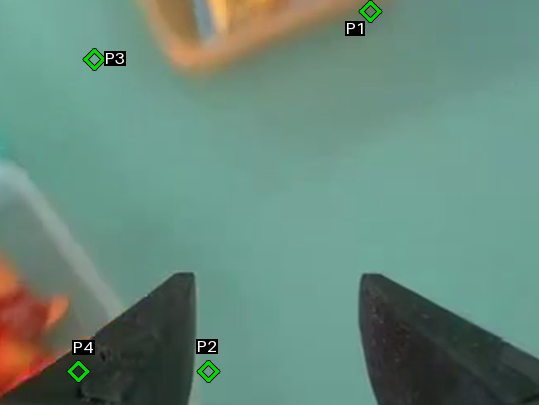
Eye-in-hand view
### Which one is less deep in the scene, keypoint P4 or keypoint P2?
keypoint P4

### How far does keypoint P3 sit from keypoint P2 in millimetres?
208 millimetres

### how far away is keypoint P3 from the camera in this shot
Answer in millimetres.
328 millimetres

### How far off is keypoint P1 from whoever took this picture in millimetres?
361 millimetres

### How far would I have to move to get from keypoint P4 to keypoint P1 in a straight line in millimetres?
345 millimetres

